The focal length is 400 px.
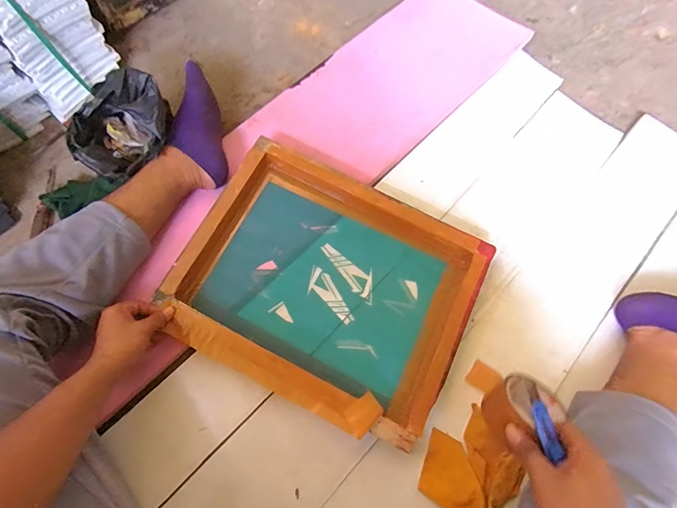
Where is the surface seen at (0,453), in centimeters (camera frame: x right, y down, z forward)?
(-34.4, 20.3, 37.5)

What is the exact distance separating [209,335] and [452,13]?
0.826 metres

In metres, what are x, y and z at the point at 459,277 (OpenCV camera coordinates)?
(0.194, 0.038, 0.663)

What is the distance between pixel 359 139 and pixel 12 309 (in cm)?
61.8

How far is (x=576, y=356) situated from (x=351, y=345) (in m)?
0.352

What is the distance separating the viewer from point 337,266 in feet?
2.250

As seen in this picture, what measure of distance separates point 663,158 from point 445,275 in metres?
0.496

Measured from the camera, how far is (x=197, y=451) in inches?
22.21

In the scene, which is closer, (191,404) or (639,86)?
(191,404)

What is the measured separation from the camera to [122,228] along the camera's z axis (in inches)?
23.06

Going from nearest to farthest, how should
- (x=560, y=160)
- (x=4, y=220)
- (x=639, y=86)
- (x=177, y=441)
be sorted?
1. (x=177, y=441)
2. (x=4, y=220)
3. (x=560, y=160)
4. (x=639, y=86)

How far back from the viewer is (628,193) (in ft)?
2.539

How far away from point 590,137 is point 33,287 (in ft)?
3.191

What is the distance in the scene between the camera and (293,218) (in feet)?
2.308

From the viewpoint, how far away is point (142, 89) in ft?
2.048

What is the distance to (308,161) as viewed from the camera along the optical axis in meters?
0.716

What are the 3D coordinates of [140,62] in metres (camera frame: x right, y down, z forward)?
(-0.419, -0.402, 0.806)

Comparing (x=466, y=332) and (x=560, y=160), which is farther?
(x=560, y=160)

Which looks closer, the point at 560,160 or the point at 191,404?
the point at 191,404

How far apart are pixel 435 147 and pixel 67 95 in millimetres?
718

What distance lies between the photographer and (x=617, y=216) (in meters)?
0.758

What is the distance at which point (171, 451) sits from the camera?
0.558 metres

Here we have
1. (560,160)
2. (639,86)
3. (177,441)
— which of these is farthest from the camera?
(639,86)
